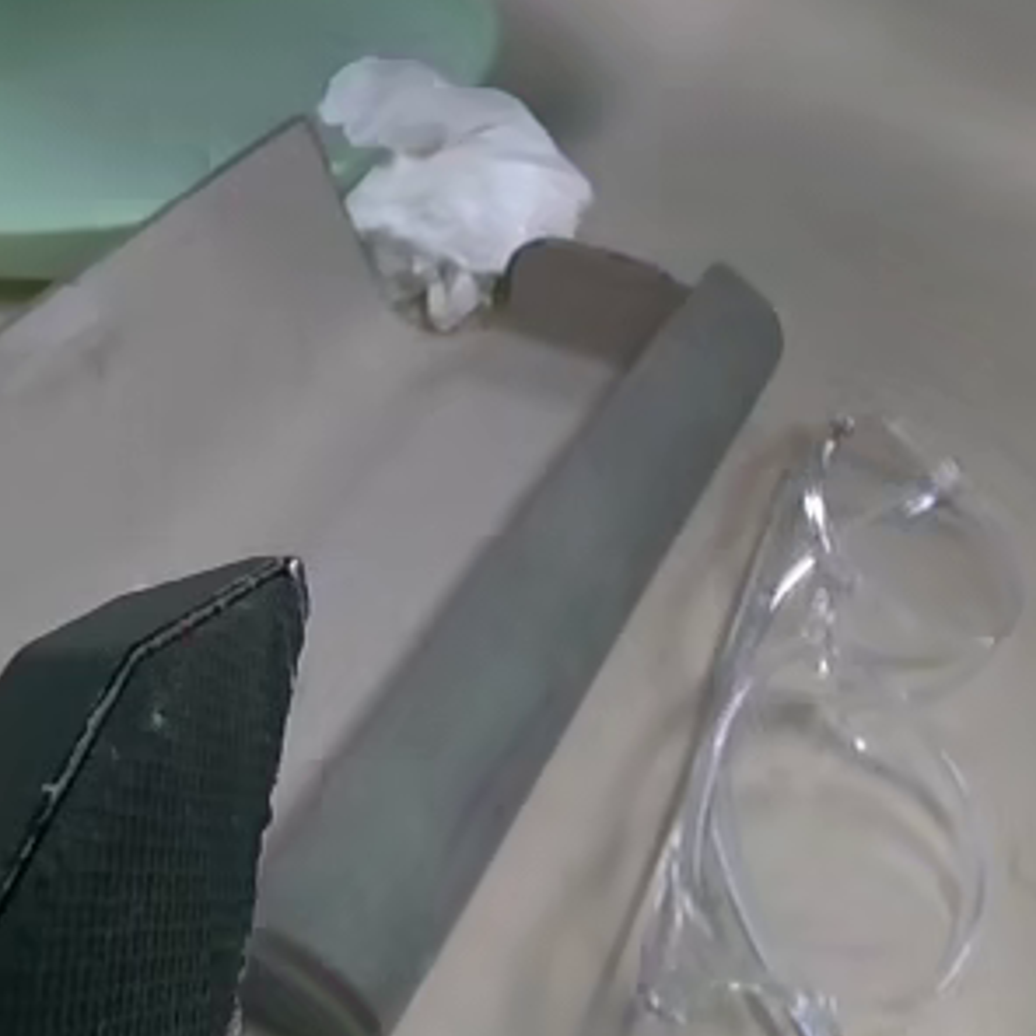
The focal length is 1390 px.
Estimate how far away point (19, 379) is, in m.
0.228
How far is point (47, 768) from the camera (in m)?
0.067
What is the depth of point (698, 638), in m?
0.237
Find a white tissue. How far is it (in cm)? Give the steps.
Pixel: (474, 183)
Endpoints: (351, 63), (507, 260)
Span in pixels = √((507 − 351)² + (260 − 63)²) = 251 px
Actual span ≈ 5.6 cm
Distance = focal length × actual span / span in pixels = 1390 × 5.6 / 251 = 31.0 cm
